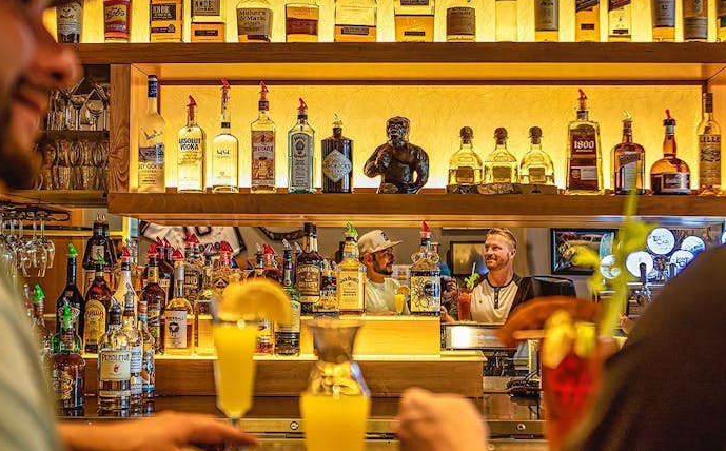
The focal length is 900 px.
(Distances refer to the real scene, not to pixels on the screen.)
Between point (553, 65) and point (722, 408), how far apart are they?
7.57ft

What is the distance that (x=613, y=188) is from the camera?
2.95 metres

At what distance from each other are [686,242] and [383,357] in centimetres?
266

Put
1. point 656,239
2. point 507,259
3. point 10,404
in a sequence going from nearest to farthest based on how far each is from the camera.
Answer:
point 10,404 → point 507,259 → point 656,239

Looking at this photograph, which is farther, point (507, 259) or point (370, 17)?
point (507, 259)

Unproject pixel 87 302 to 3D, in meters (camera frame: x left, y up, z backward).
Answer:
(0.93, -0.26, -3.08)

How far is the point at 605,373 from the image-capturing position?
31.5 inches

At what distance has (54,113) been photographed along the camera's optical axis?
10.5 ft

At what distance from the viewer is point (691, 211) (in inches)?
108

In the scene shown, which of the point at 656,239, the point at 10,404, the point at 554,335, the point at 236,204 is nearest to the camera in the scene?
the point at 10,404

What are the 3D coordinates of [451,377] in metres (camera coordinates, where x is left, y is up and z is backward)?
(-0.28, -0.47, -2.78)

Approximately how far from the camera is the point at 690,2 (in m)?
2.92

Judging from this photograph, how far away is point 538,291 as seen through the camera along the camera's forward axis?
3994 millimetres

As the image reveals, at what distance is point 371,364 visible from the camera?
109 inches

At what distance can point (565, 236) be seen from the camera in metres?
4.49

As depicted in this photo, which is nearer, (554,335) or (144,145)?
(554,335)

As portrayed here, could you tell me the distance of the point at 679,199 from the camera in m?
2.77

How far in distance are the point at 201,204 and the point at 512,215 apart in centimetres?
98

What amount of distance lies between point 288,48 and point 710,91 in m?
1.45

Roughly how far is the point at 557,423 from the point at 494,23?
2275 millimetres

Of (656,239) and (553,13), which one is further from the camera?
(656,239)

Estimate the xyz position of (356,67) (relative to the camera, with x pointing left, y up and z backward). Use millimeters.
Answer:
(20, 525, -3023)

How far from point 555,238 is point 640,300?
1220 mm
